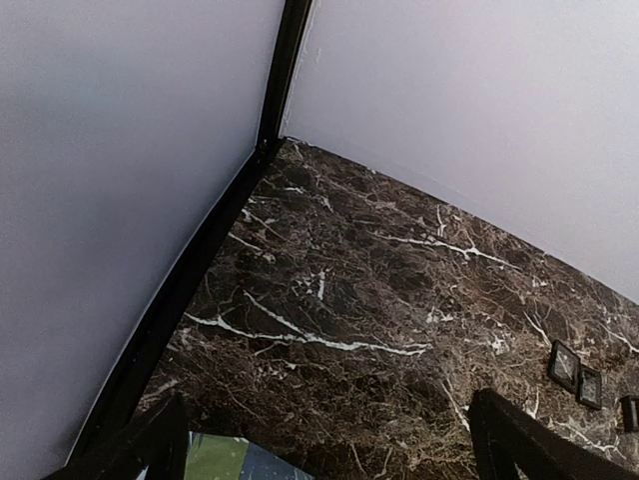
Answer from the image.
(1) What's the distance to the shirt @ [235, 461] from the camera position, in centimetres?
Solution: 22.6 cm.
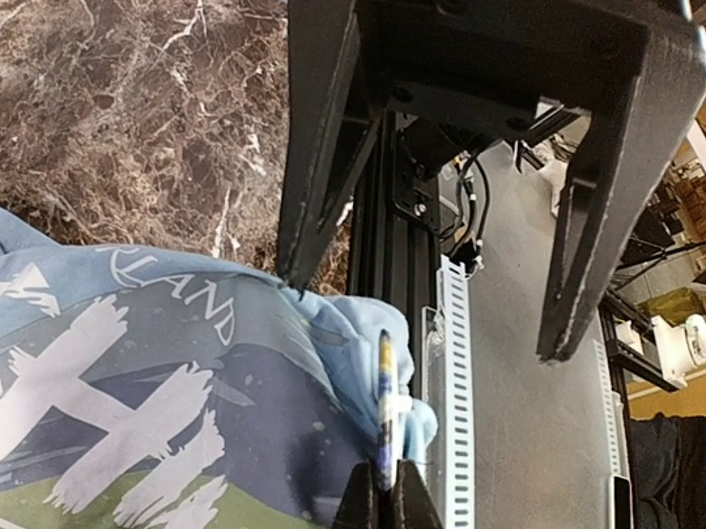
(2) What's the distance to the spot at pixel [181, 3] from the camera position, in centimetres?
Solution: 38.2 cm.
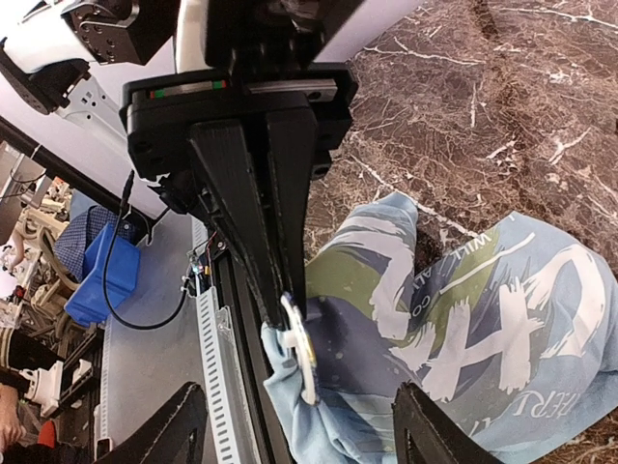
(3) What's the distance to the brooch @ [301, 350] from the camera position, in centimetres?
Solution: 10.4 cm.
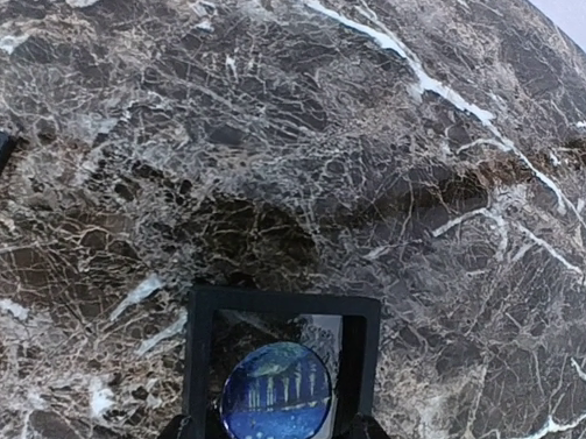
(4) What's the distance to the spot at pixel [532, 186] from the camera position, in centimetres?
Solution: 21.7 cm.
